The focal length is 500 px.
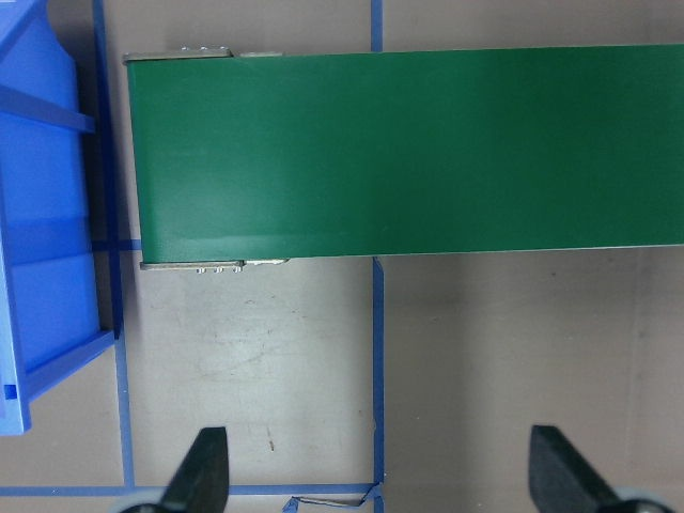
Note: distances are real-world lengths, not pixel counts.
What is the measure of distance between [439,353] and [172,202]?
269mm

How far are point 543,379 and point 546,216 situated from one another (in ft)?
0.57

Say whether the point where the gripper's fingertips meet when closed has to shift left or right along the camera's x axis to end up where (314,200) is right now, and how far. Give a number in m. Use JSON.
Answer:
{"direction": "left", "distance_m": 0.035}

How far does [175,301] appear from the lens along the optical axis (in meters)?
0.46

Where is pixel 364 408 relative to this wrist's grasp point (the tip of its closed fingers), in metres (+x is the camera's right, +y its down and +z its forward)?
(0.007, 0.084, 0.308)

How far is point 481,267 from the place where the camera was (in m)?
0.45

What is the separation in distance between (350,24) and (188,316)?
0.30m

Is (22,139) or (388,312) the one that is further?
(388,312)

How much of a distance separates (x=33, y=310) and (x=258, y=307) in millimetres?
176

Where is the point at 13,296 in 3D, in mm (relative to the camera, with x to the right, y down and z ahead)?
(-214, 25, 319)

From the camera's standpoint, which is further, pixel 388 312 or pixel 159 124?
pixel 388 312

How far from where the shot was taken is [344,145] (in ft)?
1.22

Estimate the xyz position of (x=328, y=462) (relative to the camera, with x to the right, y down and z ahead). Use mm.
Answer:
(-15, 195, 474)

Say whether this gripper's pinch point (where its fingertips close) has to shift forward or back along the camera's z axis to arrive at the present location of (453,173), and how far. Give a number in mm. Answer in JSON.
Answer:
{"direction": "forward", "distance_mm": 215}

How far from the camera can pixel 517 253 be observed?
0.45m

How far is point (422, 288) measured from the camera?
45.4 centimetres

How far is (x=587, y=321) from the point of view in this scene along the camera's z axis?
45.8cm

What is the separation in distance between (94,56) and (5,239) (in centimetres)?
20.1

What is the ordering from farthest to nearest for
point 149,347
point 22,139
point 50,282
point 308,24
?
point 149,347 > point 308,24 > point 50,282 > point 22,139

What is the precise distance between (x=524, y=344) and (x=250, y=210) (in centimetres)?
27.8

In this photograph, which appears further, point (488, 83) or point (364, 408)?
point (364, 408)

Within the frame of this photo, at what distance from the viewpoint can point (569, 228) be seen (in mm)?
380

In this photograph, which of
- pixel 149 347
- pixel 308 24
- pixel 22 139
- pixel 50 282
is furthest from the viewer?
pixel 149 347

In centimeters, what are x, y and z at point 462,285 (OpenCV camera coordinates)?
(10.8, 2.5, 45.4)

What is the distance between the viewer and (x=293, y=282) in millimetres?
454

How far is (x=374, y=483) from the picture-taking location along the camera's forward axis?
47.6 cm

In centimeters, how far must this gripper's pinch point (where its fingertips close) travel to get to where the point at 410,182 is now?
24.8
